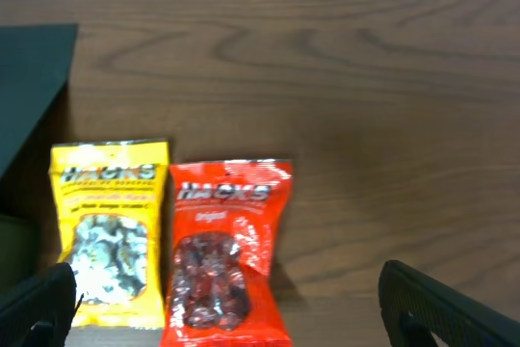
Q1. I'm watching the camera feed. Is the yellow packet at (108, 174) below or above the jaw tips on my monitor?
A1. above

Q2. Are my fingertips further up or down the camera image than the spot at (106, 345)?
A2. up

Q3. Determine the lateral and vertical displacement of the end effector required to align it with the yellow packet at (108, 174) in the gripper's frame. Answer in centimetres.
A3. left by 11.0 centimeters / down by 5.4 centimeters

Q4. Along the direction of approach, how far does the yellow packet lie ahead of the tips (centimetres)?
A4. 19.5 centimeters

